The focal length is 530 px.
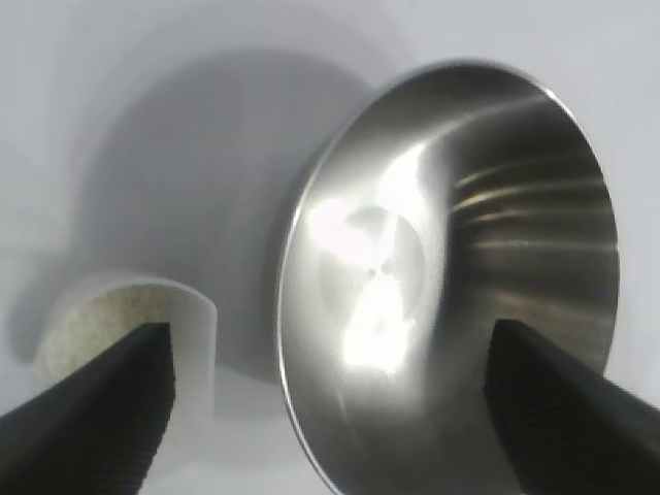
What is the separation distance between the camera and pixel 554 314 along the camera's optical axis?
311 millimetres

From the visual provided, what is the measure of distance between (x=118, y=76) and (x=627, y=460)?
26.8 centimetres

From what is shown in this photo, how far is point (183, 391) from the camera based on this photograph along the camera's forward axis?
291 mm

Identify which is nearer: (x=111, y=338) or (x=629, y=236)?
(x=111, y=338)

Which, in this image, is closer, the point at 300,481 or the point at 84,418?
the point at 84,418

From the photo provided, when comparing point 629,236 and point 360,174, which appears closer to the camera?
point 360,174

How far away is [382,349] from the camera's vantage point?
1.112 ft

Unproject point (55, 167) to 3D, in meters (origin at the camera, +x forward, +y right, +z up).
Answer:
(0.255, -0.134, 0.031)

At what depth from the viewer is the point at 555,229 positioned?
0.308 m

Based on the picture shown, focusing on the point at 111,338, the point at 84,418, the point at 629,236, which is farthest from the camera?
the point at 629,236

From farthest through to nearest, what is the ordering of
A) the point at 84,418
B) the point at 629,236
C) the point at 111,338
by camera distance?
the point at 629,236 > the point at 111,338 > the point at 84,418

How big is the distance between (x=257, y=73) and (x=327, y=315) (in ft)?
0.484

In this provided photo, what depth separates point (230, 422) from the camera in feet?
1.003

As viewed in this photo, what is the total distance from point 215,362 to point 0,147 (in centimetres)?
15.0

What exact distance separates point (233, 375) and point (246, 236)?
0.080 meters

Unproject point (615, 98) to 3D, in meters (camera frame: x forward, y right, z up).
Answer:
(0.445, 0.231, 0.112)

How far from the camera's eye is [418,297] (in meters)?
0.348

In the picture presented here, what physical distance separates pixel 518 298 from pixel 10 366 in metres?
0.274

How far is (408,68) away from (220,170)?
5.88 inches

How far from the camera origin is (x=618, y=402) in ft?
0.279

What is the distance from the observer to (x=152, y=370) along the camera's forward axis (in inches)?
4.30

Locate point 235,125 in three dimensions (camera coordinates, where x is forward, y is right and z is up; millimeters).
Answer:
(298, -56, 61)

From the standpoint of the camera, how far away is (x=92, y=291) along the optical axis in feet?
0.857
